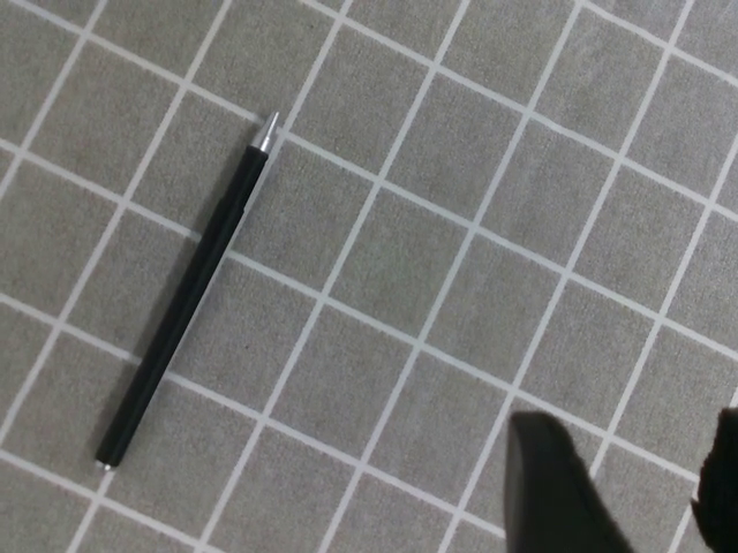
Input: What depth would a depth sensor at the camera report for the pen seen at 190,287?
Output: 25.4 cm, roughly.
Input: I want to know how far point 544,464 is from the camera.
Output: Around 9.0 cm.
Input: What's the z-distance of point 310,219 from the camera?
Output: Somewhere near 26.1 cm.
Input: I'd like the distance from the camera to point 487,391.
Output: Somewhere near 25.9 cm.
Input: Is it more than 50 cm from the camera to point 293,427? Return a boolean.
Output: false
